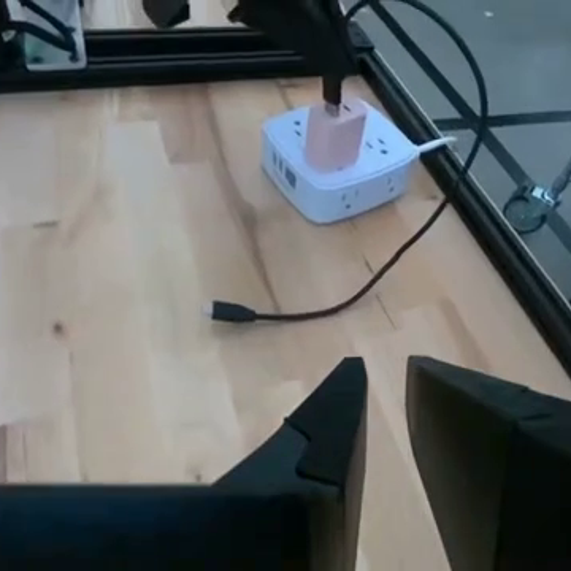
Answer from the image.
In the pointing direction, the distance still to close between the jaws and the pink adapter is 0.295 metres.
The along-axis distance from the fingertips to the white power strip works out to 0.304 metres.
In the left-right direction, the pink adapter is displaced from the claw by 0.011 metres to the left.
The lateral move that lines the hand up with the white power strip is 0.006 metres to the left.
